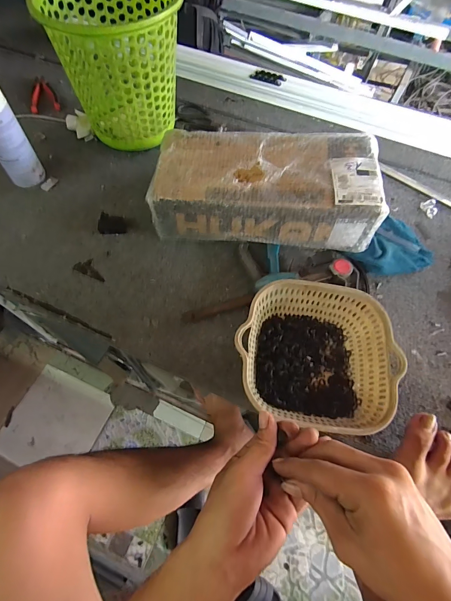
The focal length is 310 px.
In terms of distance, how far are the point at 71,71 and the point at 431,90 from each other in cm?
183.4

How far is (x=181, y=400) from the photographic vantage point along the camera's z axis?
4.504 feet

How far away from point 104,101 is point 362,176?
493 mm

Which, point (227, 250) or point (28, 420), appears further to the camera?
point (28, 420)

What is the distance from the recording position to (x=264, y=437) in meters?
0.314

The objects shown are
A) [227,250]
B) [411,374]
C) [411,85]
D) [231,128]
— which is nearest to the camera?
[411,374]

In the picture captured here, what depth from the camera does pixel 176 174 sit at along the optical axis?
1.725 feet

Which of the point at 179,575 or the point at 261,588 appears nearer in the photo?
the point at 179,575

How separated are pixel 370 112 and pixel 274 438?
2.813 ft

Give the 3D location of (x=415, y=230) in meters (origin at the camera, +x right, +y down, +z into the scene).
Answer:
(0.386, -0.143, 0.648)

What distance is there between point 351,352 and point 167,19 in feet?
2.073

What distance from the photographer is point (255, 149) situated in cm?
54.5

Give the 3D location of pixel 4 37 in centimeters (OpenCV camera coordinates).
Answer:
(-73.3, -87.1, 99.6)

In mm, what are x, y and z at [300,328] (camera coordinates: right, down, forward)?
(118, 43, 498)

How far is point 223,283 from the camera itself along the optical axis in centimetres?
56.6

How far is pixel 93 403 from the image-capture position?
1503mm

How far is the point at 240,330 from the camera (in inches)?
16.94

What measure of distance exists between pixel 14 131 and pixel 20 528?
24.69 inches

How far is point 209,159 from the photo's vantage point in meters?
0.541

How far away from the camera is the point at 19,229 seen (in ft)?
1.986

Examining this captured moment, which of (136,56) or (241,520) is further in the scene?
(136,56)

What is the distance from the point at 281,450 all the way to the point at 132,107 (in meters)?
0.645

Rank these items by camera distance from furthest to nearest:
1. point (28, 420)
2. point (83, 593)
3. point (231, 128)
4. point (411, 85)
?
point (411, 85), point (28, 420), point (231, 128), point (83, 593)
